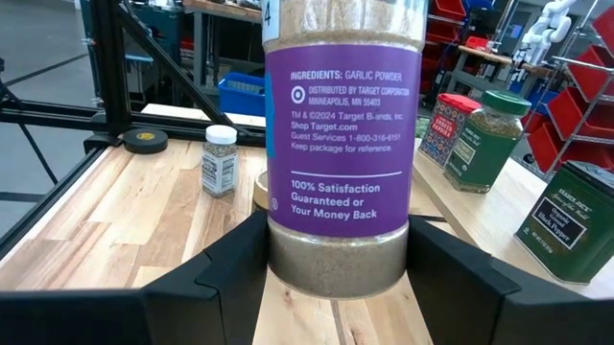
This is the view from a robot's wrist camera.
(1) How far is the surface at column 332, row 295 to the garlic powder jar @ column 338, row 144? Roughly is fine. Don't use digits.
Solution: Forty-four millimetres.
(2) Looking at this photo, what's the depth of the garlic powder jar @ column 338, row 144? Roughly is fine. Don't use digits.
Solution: Eighty-one millimetres.
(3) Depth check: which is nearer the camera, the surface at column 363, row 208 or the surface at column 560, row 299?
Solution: The surface at column 560, row 299.
